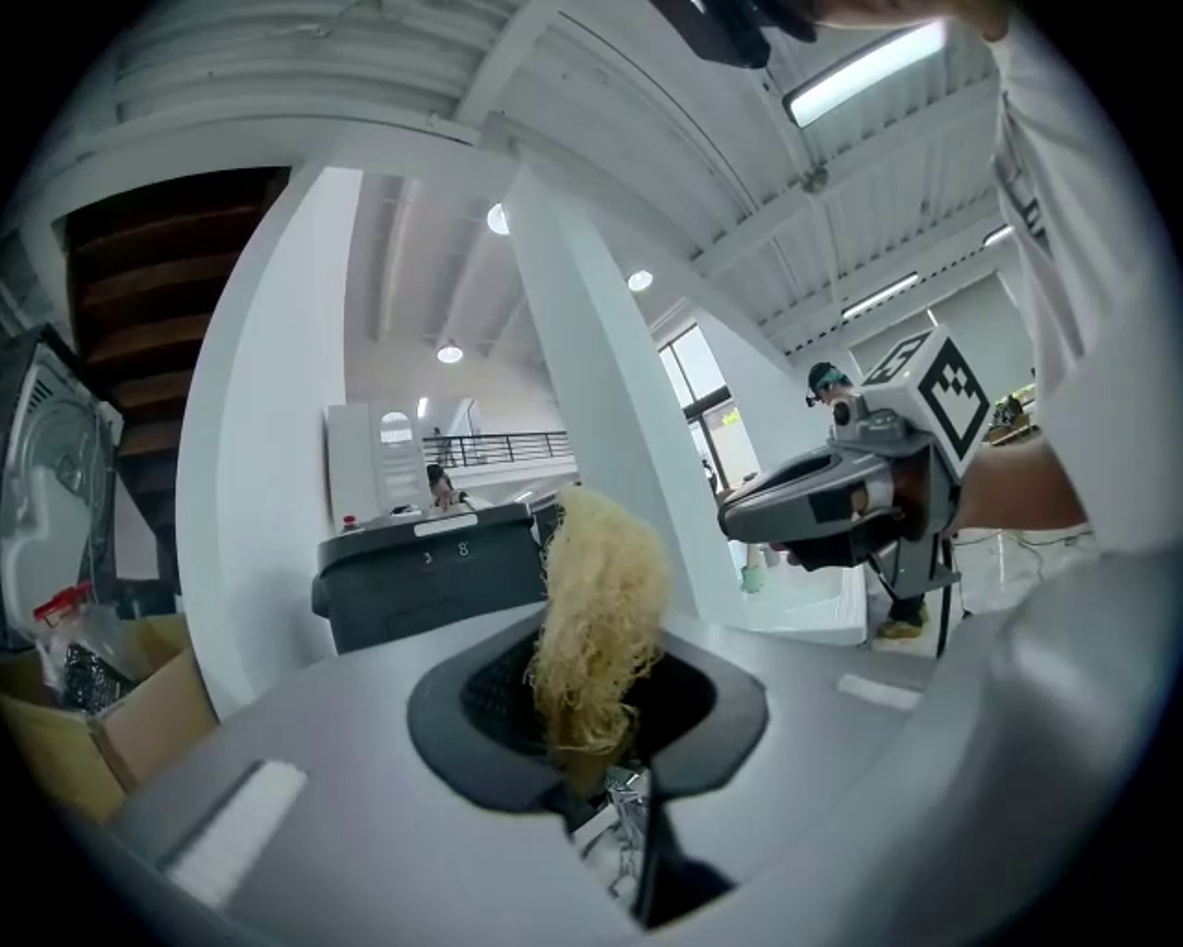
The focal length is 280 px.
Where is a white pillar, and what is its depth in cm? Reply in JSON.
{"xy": [625, 422], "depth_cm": 59.0}
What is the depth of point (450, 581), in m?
0.533
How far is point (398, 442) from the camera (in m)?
1.478
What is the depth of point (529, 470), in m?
6.295
